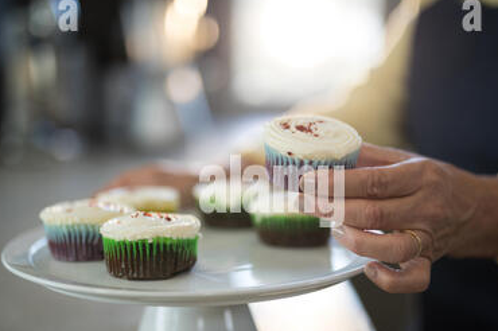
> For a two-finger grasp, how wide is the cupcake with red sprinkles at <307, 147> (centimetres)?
6.9 cm.
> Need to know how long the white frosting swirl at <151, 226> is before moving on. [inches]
2.9 in.
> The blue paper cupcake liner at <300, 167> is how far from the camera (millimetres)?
637 mm.
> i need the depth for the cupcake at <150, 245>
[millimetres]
650 mm.
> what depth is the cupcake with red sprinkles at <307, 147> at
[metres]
0.627 m.
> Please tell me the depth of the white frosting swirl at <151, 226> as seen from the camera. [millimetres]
663 mm.
